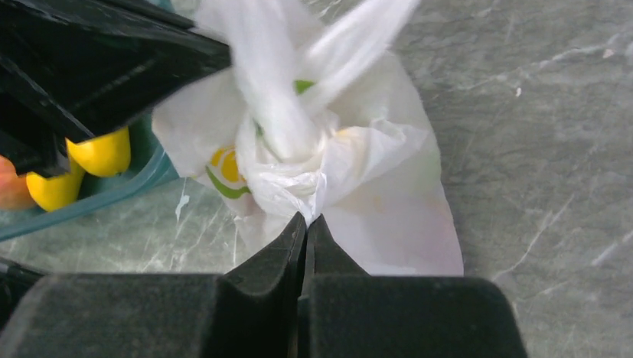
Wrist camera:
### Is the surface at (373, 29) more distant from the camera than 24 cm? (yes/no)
no

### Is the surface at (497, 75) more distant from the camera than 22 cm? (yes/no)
yes

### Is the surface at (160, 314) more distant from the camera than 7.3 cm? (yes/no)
no

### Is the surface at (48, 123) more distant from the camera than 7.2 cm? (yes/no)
yes

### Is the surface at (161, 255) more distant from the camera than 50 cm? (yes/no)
no

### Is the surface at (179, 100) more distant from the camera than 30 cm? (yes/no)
no

